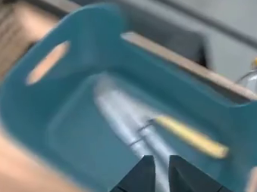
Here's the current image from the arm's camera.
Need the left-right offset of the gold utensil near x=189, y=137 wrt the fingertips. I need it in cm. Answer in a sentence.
The lateral move that lines the hand up with the gold utensil near x=189, y=137 is 5.8 centimeters right.
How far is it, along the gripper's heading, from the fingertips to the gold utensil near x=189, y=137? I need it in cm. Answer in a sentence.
For the fingertips to be even with the gold utensil near x=189, y=137, the arm must advance 23.3 centimeters.
